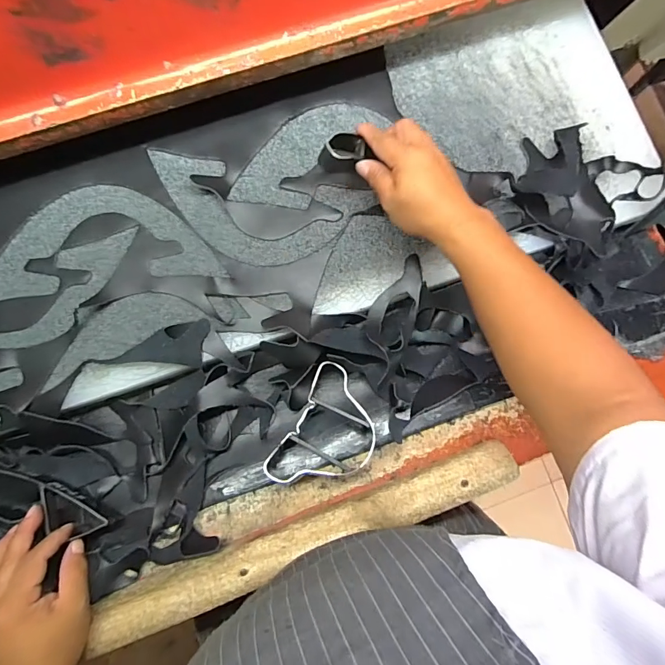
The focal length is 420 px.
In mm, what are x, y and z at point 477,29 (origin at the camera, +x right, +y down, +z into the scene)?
(176, -369, 509)

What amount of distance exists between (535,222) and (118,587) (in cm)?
58.4

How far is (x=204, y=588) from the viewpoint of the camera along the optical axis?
39.8 cm

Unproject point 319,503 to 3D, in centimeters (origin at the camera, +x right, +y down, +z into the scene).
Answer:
(-1.3, 18.2, 44.6)

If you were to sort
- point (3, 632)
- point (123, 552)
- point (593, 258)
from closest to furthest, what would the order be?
point (3, 632), point (123, 552), point (593, 258)

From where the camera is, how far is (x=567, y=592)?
21.5 cm

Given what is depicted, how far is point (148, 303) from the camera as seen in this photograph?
0.45m

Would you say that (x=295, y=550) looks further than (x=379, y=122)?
No

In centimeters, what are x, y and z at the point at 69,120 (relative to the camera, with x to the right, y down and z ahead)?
(-25.3, -20.4, 40.3)

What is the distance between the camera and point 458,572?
237 millimetres

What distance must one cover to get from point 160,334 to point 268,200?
18.9 cm

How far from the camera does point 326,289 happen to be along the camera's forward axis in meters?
0.46

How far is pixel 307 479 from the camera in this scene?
450mm

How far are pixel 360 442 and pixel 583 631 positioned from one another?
0.914ft

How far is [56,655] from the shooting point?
1.136 feet

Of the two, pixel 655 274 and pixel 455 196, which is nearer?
pixel 455 196

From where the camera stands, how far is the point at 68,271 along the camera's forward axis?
17.66 inches

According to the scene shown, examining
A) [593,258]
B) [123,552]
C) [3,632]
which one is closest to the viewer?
[3,632]

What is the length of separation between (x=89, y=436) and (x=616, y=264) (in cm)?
64.1

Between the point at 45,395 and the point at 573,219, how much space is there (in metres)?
0.60

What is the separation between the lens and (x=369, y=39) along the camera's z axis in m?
0.44

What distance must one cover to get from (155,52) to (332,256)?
10.01 inches
